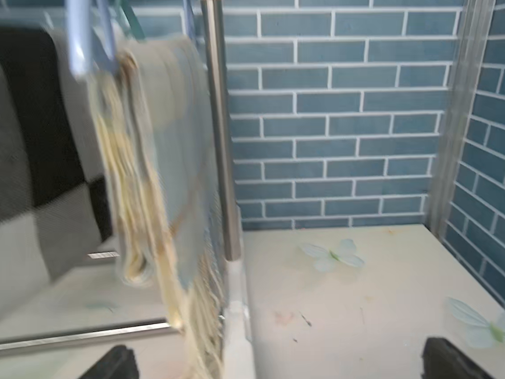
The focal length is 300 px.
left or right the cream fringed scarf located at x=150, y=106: Left
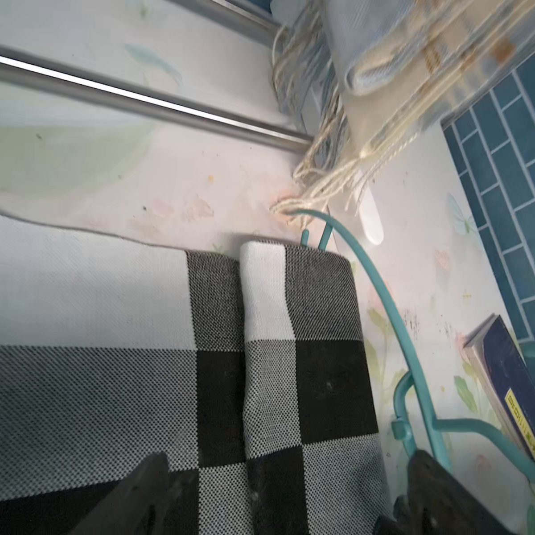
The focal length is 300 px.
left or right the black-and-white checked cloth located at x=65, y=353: Left
